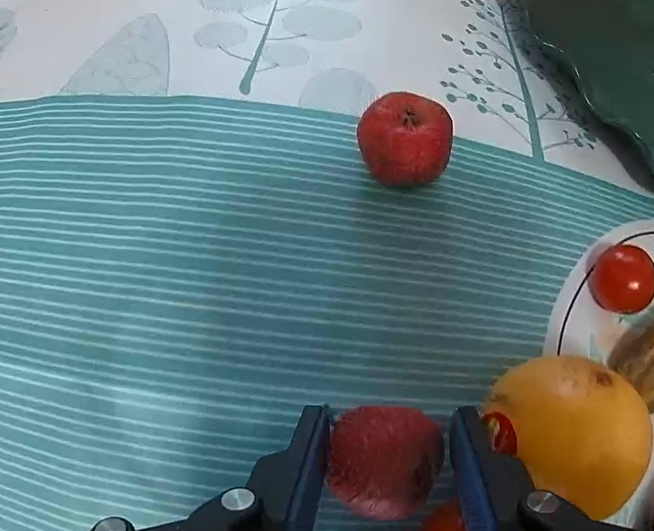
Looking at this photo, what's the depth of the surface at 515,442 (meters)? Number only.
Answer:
0.096
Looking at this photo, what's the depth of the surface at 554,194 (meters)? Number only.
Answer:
0.164
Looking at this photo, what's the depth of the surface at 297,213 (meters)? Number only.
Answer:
0.147
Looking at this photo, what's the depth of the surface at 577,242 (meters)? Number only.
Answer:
0.158
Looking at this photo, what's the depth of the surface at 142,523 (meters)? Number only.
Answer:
0.109
